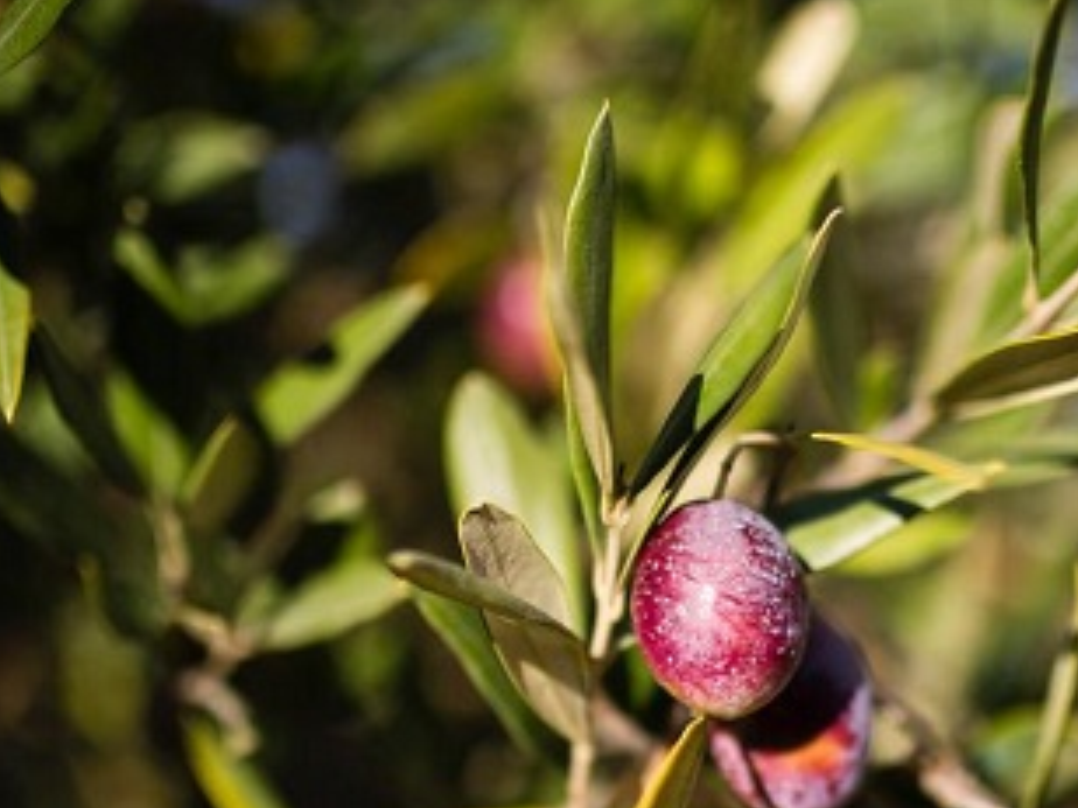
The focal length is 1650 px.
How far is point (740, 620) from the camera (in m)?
0.153
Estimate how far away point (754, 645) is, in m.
0.154
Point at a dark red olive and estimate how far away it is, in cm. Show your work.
Location: (719, 606)
Endpoints: (701, 501), (736, 718)
Apparent size = sqrt((736 - 701)^2 + (718 - 501)^2) = 220 px
Real size ≈ 2.1 cm
Depth = focal length * real size / apparent size = 1650 * 2.1 / 220 = 15.8 cm
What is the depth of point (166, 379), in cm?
22.3
